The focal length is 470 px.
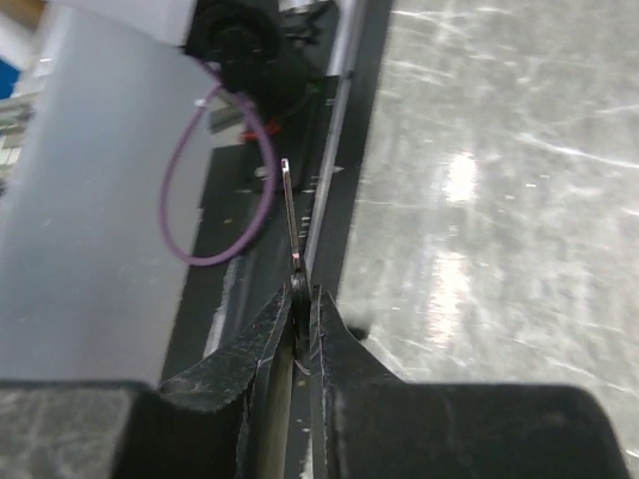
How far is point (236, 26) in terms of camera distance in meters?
0.325

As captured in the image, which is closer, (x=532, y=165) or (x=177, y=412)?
(x=177, y=412)

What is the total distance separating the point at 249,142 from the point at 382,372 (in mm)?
394

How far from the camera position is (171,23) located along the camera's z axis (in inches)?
12.80

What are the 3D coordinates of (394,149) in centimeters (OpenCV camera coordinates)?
(6.1, -7.3, 38.4)

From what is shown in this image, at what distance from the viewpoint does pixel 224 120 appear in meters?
0.479

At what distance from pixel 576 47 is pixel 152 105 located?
0.438 m

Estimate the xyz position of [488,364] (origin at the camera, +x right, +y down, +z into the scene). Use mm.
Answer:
(109, 81, 301)

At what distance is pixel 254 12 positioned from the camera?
0.322 meters

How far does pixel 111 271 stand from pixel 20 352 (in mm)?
154

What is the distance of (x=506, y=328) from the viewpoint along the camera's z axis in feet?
0.993

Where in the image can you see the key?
(290,215)

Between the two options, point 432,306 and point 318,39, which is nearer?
point 432,306

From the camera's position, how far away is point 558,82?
1.102 ft

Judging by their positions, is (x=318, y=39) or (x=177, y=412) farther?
(x=318, y=39)

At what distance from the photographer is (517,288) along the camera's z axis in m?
0.307

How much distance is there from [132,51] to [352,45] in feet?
1.060

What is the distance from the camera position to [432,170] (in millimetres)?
362
